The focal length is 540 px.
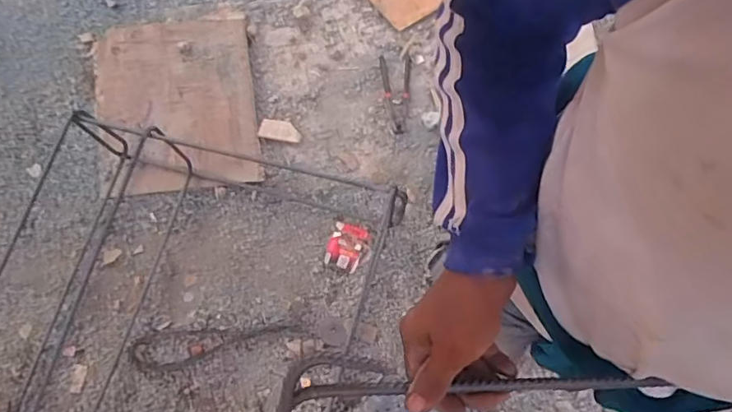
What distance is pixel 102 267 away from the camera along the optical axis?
1273 mm

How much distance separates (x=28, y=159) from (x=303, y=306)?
30.27 inches

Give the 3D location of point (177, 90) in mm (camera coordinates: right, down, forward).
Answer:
(-480, -293, 1361)

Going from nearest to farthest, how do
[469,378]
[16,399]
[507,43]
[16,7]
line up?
[507,43] < [469,378] < [16,399] < [16,7]

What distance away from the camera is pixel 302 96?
1.425 meters

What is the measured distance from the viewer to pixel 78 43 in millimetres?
1394

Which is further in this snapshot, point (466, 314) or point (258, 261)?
point (258, 261)

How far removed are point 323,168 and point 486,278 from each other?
1.036 metres

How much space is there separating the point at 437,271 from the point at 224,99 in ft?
3.029

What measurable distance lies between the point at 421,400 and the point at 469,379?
4.5 centimetres

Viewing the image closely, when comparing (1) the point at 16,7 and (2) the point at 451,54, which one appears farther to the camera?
(1) the point at 16,7

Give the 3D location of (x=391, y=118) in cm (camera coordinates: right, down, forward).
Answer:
(6.9, -23.1, 141.4)

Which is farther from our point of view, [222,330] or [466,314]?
[222,330]

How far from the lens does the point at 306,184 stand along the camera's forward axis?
136.1cm

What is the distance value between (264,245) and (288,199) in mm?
129

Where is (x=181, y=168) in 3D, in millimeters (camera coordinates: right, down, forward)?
(-448, -90, 1299)

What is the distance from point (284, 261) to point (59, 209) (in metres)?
0.559

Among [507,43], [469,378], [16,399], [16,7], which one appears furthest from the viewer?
[16,7]

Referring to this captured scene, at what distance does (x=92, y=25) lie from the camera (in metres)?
1.416

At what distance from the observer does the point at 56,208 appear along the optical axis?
1.301m

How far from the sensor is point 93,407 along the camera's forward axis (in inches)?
47.32

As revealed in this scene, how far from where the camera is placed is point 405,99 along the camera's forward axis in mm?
1430

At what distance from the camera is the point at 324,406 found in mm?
1212
